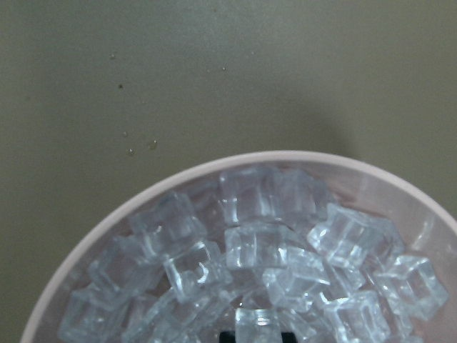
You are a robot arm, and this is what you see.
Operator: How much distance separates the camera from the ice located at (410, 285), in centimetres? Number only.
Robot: 16.4
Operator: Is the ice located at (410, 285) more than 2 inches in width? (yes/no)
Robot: no
